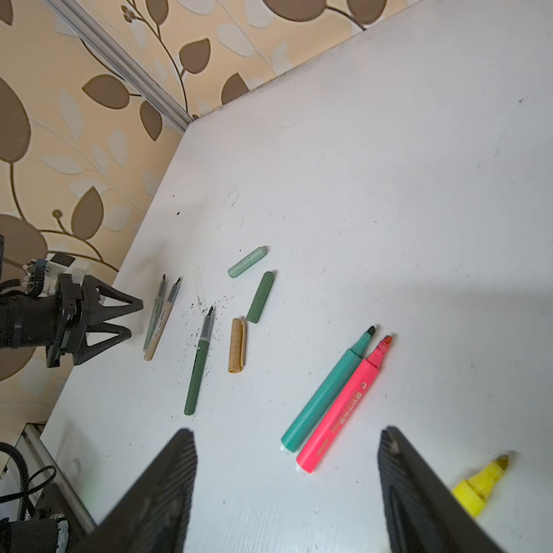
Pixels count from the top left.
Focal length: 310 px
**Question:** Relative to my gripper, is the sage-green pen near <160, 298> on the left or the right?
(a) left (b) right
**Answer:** (a)

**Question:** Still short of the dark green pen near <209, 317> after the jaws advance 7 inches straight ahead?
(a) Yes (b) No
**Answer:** (a)

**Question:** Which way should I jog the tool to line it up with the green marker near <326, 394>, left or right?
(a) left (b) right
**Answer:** (b)

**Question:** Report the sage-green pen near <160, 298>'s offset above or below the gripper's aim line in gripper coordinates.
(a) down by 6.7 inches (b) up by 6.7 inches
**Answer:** (a)

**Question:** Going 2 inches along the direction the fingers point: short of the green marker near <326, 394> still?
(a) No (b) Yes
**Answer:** (b)

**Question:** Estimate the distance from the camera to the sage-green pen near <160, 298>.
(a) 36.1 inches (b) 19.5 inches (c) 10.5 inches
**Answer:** (b)

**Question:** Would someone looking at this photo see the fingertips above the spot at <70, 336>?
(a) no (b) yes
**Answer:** (a)

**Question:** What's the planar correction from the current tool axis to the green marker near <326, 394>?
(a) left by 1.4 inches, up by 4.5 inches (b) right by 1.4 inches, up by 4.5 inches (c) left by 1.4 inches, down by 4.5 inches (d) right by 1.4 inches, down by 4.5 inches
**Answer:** (d)

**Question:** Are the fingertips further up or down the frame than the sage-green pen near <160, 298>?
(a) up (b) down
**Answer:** (b)

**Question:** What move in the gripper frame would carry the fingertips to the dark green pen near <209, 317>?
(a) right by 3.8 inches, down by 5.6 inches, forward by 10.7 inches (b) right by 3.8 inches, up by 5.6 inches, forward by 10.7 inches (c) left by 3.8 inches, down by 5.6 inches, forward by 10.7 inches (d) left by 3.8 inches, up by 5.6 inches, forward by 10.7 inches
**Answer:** (c)

